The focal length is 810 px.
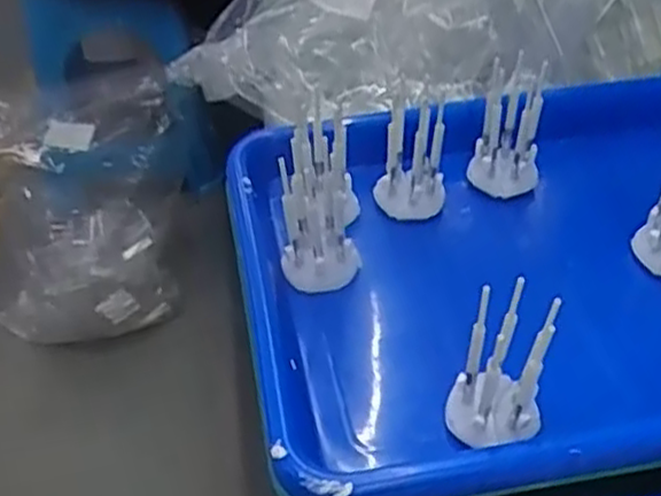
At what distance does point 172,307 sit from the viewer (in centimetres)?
144.3

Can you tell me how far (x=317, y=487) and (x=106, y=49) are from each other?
1.373 m

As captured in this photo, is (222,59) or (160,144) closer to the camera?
(222,59)

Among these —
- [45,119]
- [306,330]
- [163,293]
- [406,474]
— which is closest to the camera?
[406,474]

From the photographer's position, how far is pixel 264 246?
1.413 ft

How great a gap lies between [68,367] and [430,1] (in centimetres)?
107.3

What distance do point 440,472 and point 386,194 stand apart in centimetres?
18.4

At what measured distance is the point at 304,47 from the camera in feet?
1.706

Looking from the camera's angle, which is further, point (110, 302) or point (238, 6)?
point (110, 302)

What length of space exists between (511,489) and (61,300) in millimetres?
1140

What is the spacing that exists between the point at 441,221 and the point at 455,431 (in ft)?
0.498

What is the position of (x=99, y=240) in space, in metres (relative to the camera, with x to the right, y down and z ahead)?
(-0.398, -0.012, 1.399)

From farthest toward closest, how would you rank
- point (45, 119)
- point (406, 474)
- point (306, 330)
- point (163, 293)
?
point (163, 293), point (45, 119), point (306, 330), point (406, 474)

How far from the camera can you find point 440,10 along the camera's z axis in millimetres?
512

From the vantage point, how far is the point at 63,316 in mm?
1364

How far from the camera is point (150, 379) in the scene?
4.481ft

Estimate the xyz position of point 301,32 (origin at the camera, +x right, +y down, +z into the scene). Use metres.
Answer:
(-0.018, -0.133, 0.514)

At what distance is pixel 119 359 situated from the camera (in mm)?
1390

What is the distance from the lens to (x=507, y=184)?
18.26 inches

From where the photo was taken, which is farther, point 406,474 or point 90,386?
point 90,386

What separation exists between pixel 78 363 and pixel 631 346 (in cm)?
111.1

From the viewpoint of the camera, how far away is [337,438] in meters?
0.357

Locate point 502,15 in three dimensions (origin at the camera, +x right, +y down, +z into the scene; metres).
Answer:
(0.103, -0.139, 0.498)
